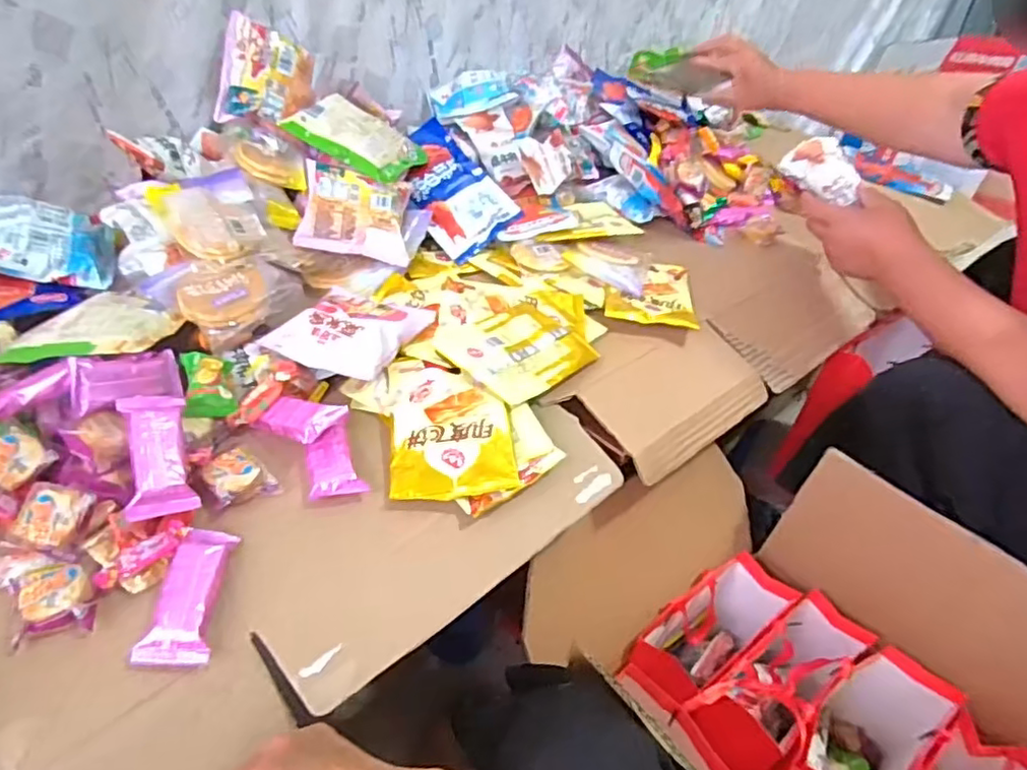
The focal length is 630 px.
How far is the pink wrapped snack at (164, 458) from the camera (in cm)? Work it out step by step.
Edges: (144, 397), (164, 516)
True size ≈ 8.9 cm
Apparent size = √((164 − 144)² + (516 − 397)²) = 121 px
Distance = focal length × true size / apparent size = 630 × 8.9 / 121 = 46.3 cm
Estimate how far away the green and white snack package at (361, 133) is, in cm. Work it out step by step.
Edges: (279, 123), (425, 161)
True size ≈ 17.7 cm
Apparent size = √((425 − 279)² + (161 − 123)²) = 151 px
Distance = focal length × true size / apparent size = 630 × 17.7 / 151 = 73.8 cm
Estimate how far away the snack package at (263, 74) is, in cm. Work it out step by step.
Edges: (234, 11), (234, 119)
True size ≈ 12.2 cm
Apparent size = 119 − 11 = 108 px
Distance = focal length × true size / apparent size = 630 × 12.2 / 108 = 71.2 cm
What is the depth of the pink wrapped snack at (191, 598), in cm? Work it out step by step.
Edges: (201, 529), (166, 667)
True size ≈ 9.7 cm
Apparent size = √((201 − 166)² + (667 − 529)²) = 142 px
Distance = focal length × true size / apparent size = 630 × 9.7 / 142 = 43.0 cm
